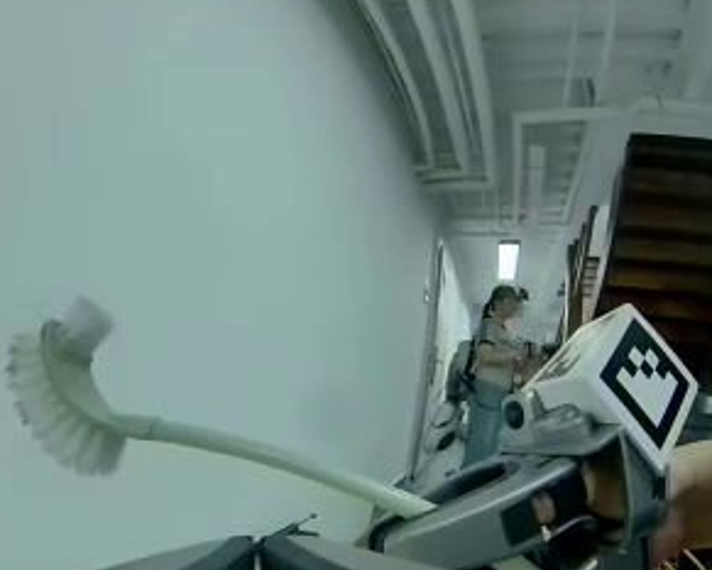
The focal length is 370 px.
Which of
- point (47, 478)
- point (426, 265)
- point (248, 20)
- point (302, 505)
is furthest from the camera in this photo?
point (426, 265)

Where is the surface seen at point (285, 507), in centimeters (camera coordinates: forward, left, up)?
(101.0, 19.4, -69.1)

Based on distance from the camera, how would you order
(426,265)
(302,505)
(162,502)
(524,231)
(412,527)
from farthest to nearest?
(524,231), (426,265), (302,505), (162,502), (412,527)

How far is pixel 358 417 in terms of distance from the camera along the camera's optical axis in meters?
1.606

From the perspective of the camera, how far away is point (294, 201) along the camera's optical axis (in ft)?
3.589

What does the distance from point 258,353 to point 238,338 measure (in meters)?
0.094

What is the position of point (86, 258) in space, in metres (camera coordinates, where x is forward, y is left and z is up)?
(0.479, 0.406, 0.057)

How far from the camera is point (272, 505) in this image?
94.1 cm

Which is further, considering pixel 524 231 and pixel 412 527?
pixel 524 231

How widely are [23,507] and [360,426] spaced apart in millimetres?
1452

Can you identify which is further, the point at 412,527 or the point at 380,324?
the point at 380,324

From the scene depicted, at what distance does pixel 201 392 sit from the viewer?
0.707 metres

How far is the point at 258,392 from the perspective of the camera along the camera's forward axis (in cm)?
90.1

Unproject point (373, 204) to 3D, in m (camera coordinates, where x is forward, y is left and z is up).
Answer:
(1.761, -0.083, 0.371)

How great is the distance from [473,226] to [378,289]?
6.975 ft

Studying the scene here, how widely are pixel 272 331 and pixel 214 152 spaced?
0.473 m

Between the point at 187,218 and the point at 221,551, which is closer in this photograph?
the point at 221,551

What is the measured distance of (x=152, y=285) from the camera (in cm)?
60.1

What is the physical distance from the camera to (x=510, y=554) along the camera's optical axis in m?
0.149

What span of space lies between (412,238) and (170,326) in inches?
77.80

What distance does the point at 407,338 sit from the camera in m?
2.392

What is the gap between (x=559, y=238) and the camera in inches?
147.27

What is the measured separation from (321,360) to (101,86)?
1001mm
